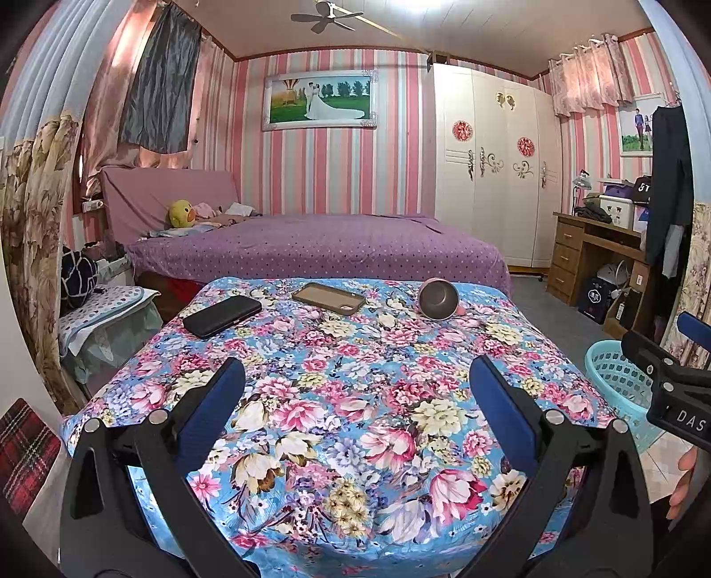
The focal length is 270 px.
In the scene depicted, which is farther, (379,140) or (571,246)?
(379,140)

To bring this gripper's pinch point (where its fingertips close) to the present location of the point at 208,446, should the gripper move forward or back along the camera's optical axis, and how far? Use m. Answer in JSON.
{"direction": "back", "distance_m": 0.059}

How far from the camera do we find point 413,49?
2279mm

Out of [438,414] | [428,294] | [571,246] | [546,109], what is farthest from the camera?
[546,109]

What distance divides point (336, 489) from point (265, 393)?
15.2 centimetres

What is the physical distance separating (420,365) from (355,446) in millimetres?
162

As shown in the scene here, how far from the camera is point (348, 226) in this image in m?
1.802

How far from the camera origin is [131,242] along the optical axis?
4.242 feet

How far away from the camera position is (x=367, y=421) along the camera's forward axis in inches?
10.35

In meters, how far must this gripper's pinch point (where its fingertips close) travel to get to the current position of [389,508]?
0.157

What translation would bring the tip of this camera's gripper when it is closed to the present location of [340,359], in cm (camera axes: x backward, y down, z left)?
(-25.0, 7.3, 2.1)

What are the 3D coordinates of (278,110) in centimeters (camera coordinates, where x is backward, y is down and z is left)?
(-265.2, -199.7, 89.2)

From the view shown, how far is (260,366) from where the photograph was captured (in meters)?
0.351

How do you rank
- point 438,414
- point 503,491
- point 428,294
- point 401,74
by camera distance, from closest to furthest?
point 503,491, point 438,414, point 428,294, point 401,74

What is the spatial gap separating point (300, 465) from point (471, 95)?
9.795ft

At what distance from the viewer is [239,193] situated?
9.756 ft

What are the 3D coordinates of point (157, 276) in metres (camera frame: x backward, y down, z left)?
(-1.198, -0.034, 1.064)

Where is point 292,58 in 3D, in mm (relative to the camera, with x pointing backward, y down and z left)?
(-2420, -2709, 754)

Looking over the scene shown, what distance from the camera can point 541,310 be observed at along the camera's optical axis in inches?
67.60

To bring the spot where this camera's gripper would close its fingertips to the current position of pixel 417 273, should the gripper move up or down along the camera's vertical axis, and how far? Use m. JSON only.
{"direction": "up", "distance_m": 0.079}

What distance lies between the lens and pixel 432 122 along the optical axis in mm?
2319

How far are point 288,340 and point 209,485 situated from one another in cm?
27.3

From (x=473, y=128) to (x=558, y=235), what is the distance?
1288 millimetres

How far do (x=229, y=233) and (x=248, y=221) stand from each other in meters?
0.703

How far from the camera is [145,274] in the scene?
3.921ft

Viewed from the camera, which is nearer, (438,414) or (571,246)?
(438,414)

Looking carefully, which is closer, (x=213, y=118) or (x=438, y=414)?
(x=438, y=414)
